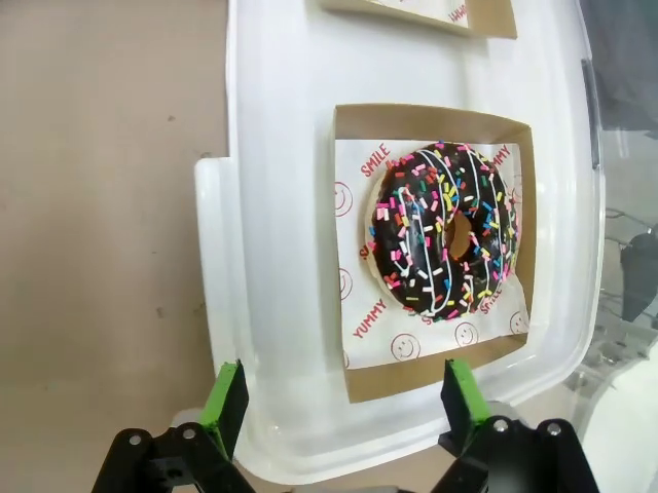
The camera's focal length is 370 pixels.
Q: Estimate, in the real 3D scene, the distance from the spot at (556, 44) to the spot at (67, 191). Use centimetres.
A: about 30.6 centimetres
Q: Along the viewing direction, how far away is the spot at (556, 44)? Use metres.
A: about 0.193 metres
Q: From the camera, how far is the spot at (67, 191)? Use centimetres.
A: about 14.0 centimetres
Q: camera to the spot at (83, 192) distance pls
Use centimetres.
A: about 14.2 centimetres
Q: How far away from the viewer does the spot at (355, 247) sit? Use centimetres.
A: about 17.9 centimetres
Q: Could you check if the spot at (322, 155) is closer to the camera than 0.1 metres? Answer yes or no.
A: no
